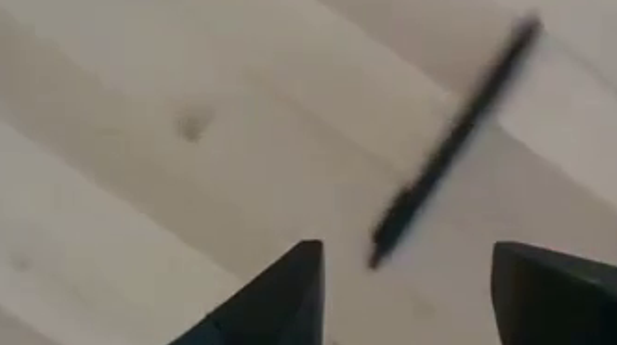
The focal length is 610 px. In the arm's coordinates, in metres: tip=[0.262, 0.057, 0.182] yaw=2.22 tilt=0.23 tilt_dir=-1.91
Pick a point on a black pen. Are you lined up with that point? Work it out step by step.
Black pen: at (456, 143)
Going straight down, the gripper lands at: (435, 131)
Error right in the image ≈ 0.010 m
Error up in the image ≈ -0.005 m
Image right, in the arm's axes = (cos(yaw), sin(yaw)) = (cos(2.22), sin(2.22)) = (-0.605, 0.797)
Image up, in the arm's axes = (-sin(yaw), cos(yaw)) = (-0.797, -0.605)
Move = error right * image right + error up * image up = 0.010 * (-0.605, 0.797) + (-0.005) * (-0.797, -0.605) = (-0.002, 0.011) m
Goal = tip + move = (0.262, 0.057) + (-0.002, 0.011) = (0.260, 0.068) m
Length of the move = sqrt((-0.002)^2 + 0.011^2) = 0.011 m
Lined up (within 0.02 m)? 0.011 < 0.02, so yes
